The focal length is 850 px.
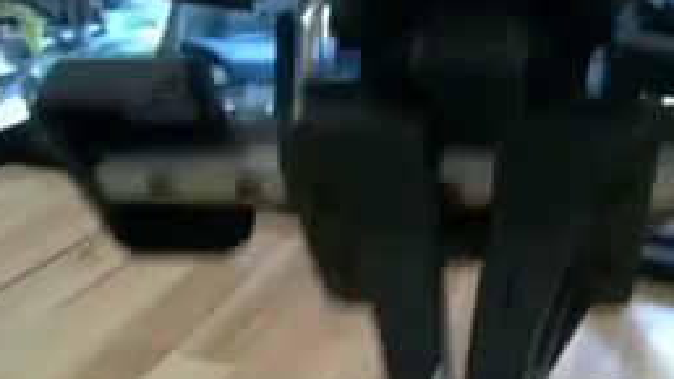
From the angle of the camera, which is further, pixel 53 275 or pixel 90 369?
pixel 53 275

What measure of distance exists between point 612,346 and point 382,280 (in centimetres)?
41.8

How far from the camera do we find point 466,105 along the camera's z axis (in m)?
0.180

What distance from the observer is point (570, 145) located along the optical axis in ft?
0.554

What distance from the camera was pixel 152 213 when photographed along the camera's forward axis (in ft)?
0.683

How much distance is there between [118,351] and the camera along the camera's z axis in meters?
0.502

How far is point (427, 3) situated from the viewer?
0.178 metres

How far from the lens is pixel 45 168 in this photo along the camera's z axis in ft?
2.591

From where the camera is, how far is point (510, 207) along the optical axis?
6.49 inches

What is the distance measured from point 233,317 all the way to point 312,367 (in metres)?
0.076

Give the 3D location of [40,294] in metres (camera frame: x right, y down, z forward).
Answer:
(-0.188, 0.069, 0.566)

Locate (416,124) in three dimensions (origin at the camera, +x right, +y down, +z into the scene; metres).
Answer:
(0.017, -0.013, 0.179)

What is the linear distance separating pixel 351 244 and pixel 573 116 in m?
0.053

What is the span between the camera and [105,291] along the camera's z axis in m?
0.574

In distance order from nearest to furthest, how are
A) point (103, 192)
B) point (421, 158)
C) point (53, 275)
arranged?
point (421, 158) < point (103, 192) < point (53, 275)

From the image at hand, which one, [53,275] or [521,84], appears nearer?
[521,84]

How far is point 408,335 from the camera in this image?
0.157 meters

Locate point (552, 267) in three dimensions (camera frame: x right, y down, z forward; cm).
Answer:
(4.1, 1.5, 15.8)

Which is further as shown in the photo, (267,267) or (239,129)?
(267,267)

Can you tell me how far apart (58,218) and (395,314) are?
572 millimetres

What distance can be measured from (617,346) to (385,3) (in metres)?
0.420

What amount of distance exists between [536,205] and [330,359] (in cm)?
35.5

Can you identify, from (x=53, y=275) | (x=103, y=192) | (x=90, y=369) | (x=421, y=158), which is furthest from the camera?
(x=53, y=275)
